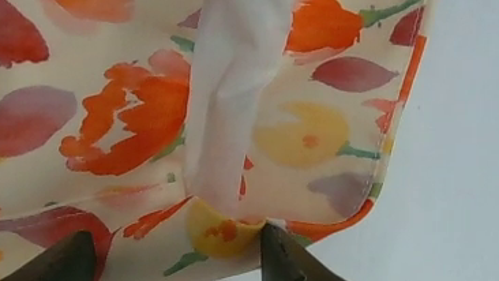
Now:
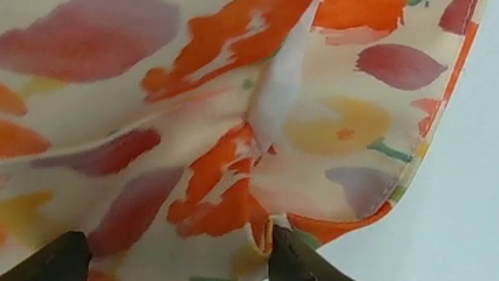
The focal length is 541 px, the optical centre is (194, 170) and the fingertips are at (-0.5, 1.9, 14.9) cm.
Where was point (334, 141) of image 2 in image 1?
[303, 149]
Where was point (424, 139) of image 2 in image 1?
[387, 136]
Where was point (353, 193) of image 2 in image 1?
[335, 198]
